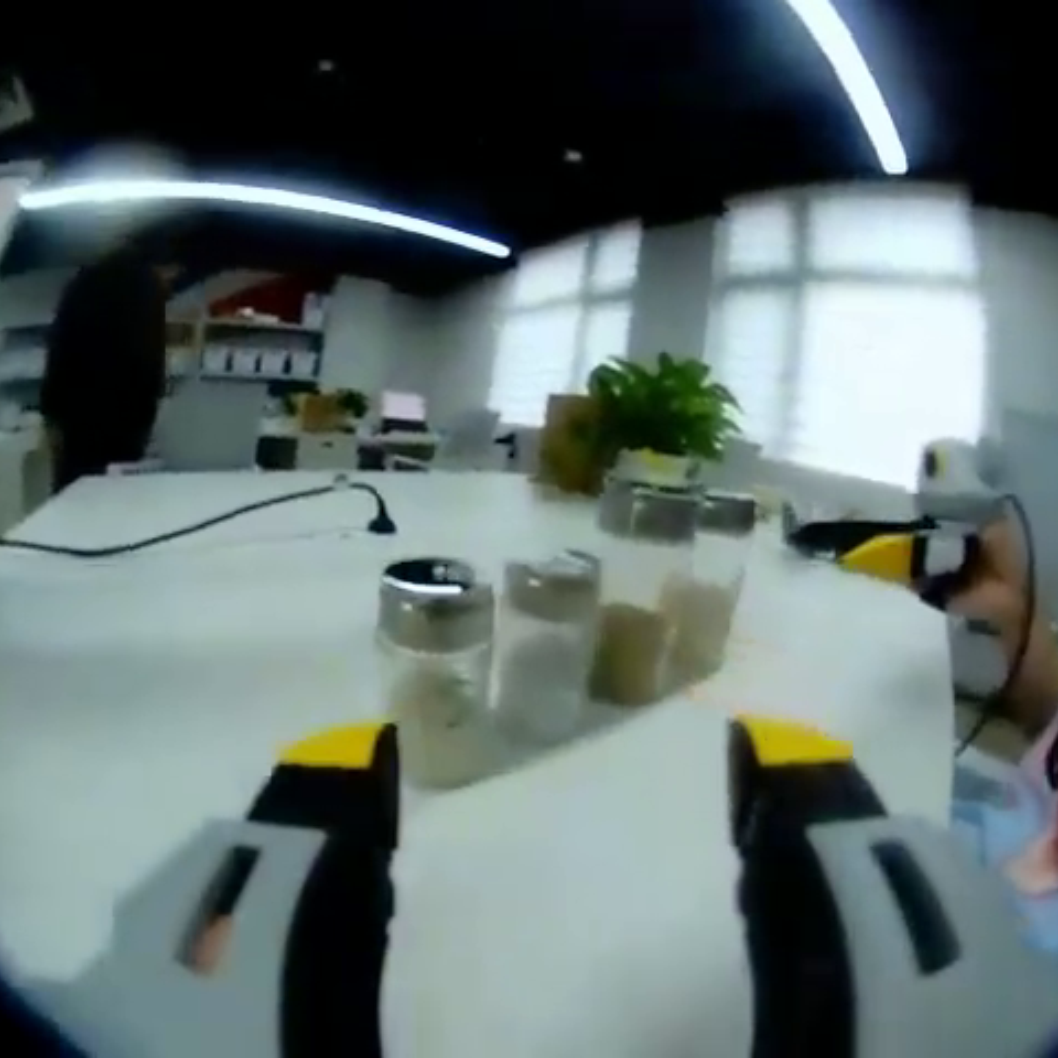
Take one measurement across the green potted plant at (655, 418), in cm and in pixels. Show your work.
Real size ≈ 33.5 cm
Edge pixels: (589, 418), (735, 418)
Size in pixels = 735 - 589 = 146 px
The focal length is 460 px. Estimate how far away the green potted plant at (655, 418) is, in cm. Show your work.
Distance from the camera = focal length · real size / size in pixels = 460 · 33.5 / 146 = 105.5 cm
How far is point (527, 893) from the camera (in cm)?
11.5
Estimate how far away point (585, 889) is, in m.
0.119
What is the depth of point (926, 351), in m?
1.658
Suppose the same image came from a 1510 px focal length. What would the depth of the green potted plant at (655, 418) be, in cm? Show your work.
Distance from the camera = focal length · real size / size in pixels = 1510 · 33.5 / 146 = 346.5 cm
